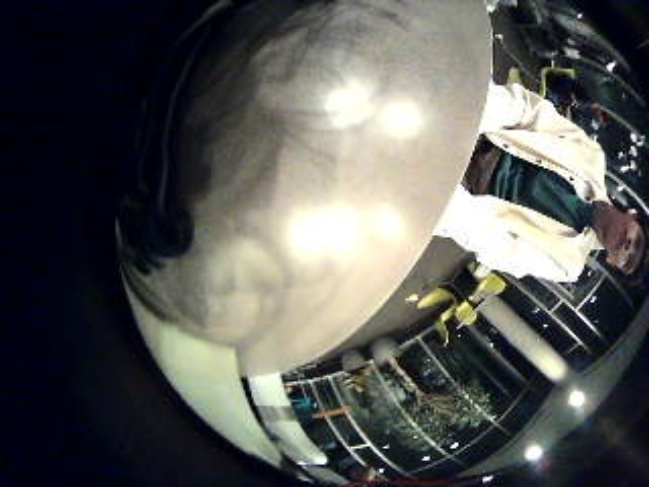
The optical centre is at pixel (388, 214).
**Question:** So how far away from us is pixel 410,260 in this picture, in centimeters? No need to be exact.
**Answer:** About 13 cm

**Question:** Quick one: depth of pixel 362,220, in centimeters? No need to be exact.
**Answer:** About 9 cm

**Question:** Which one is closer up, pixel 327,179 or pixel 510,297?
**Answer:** Pixel 327,179

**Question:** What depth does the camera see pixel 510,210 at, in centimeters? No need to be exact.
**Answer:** About 33 cm

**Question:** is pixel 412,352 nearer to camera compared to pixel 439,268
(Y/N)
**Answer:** N

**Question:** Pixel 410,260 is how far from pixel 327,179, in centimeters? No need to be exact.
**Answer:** About 10 cm

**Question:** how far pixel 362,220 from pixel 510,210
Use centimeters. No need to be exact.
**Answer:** About 42 cm

